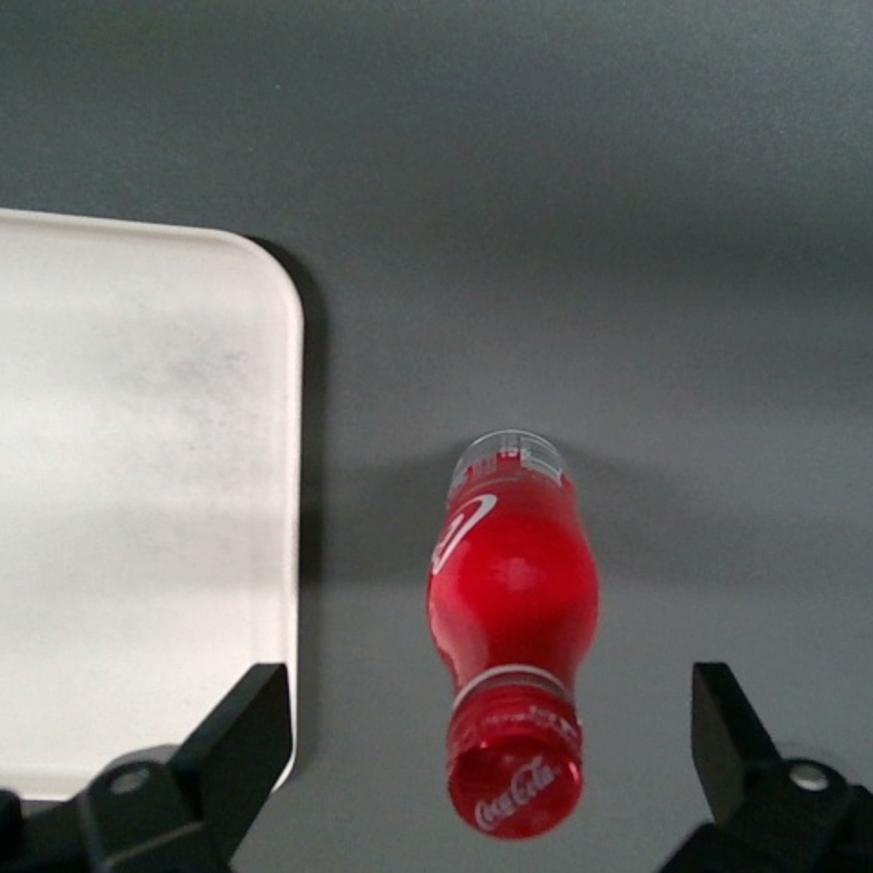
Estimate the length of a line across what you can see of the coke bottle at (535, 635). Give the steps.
True span: about 4.4 cm
Opposite edges: (431, 635), (595, 635)
Span in pixels = 595 - 431 = 164 px
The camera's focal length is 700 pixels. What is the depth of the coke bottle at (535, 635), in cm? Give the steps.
Distance from the camera = focal length * true span / span in pixels = 700 * 4.4 / 164 = 18.8 cm
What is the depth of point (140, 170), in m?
0.27
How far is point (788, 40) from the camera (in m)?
0.27
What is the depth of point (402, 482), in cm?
30.4
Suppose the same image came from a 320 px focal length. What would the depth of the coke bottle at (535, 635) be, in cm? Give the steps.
Distance from the camera = focal length * true span / span in pixels = 320 * 4.4 / 164 = 8.6 cm
